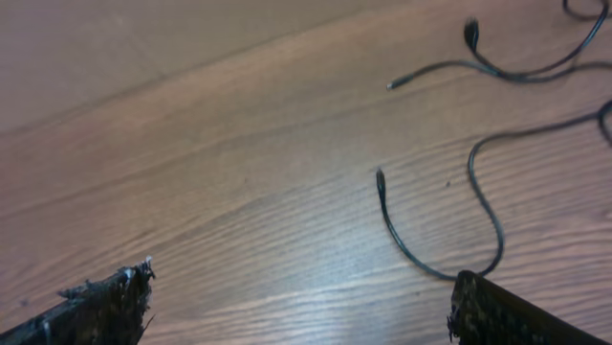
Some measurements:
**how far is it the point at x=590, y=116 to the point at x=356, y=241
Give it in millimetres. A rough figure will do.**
Somewhere around 306 millimeters.

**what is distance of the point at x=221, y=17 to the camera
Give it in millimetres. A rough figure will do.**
Close to 449 millimeters.

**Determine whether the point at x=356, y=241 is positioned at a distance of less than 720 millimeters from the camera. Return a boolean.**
true

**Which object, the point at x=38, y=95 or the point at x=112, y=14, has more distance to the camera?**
The point at x=38, y=95 sits farther back.

